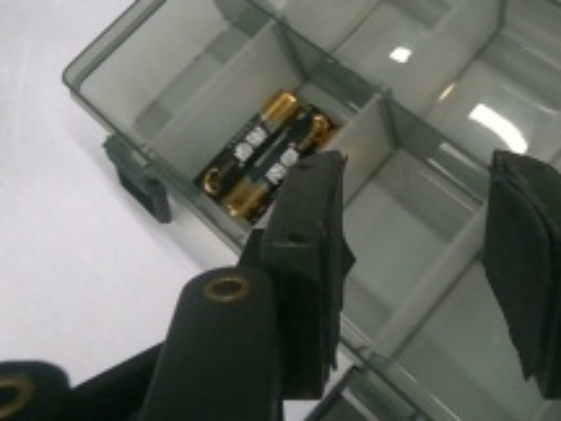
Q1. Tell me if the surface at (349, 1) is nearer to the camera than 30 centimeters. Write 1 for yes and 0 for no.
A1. 1

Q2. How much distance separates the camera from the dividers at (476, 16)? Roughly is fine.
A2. About 18 centimeters.

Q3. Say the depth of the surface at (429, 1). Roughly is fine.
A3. About 22 centimeters.

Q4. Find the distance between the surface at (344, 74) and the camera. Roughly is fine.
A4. About 19 centimeters.

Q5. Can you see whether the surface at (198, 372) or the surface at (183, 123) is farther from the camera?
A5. The surface at (183, 123).

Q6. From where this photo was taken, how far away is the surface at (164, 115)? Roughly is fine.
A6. About 24 centimeters.

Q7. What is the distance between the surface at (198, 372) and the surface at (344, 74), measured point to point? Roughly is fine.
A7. About 14 centimeters.

